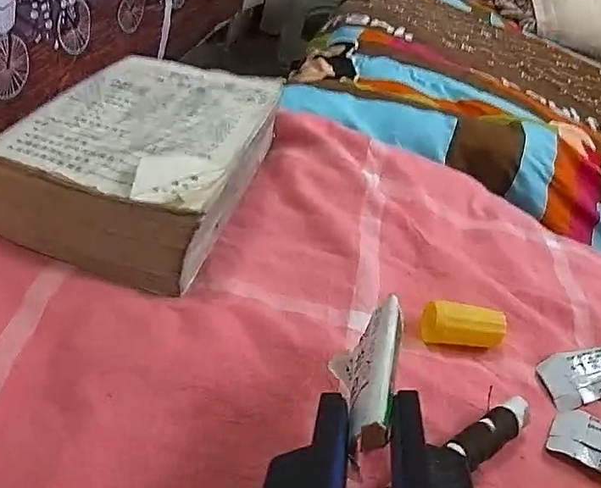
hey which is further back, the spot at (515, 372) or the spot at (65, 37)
The more distant is the spot at (65, 37).
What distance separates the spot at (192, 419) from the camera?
Roughly 13 cm.
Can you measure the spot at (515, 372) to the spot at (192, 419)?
Looks like 11 cm.
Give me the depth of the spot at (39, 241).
Around 17 cm.
